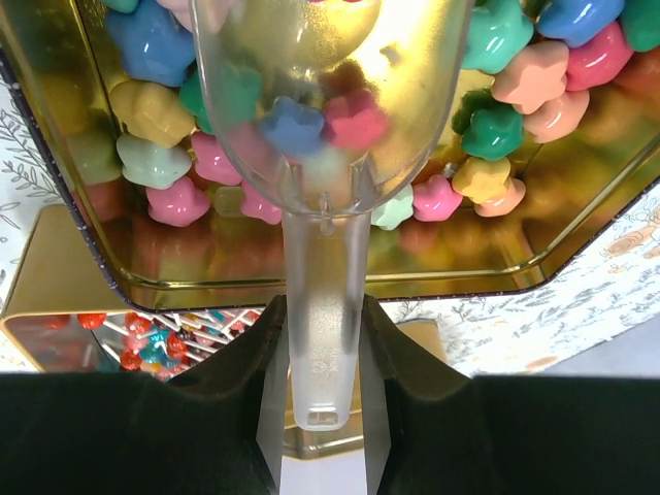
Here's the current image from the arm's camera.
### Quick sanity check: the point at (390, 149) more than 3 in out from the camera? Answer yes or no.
yes

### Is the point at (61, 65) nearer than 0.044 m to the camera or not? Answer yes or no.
no

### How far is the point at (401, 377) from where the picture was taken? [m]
0.076 m or so.

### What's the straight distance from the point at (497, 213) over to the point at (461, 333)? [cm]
Looks like 21.1 cm.

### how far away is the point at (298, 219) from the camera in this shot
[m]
The depth is 0.106 m.

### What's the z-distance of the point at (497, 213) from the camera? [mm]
Depth: 174 mm.

